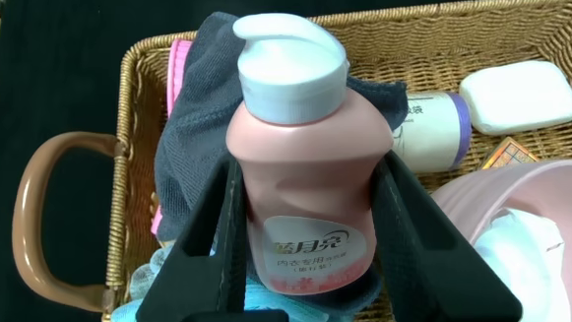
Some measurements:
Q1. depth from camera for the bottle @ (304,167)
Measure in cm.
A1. approximately 9.4 cm

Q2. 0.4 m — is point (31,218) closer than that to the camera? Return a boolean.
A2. true

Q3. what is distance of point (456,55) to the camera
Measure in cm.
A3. approximately 32.7 cm

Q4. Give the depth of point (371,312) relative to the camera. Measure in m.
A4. approximately 0.253 m

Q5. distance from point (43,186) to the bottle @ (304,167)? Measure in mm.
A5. approximately 165 mm

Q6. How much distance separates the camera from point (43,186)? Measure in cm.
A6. approximately 17.5 cm

